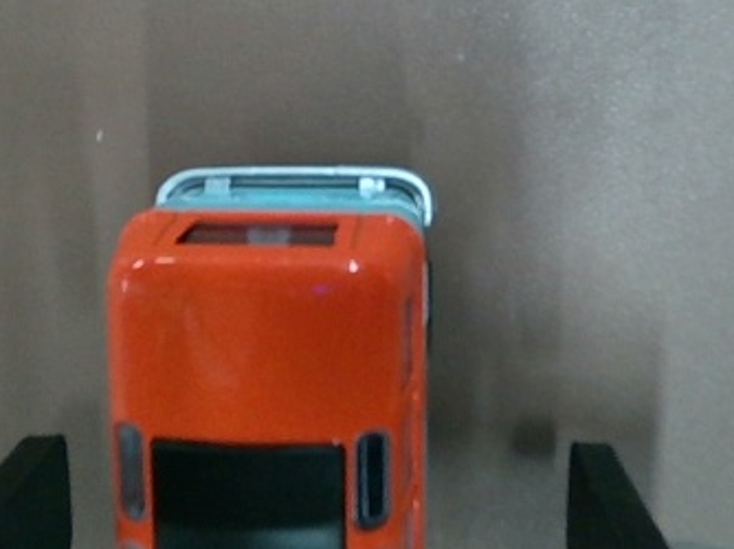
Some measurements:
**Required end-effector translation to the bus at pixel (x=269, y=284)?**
Left 0.005 m, up 0.048 m and back 0.046 m.

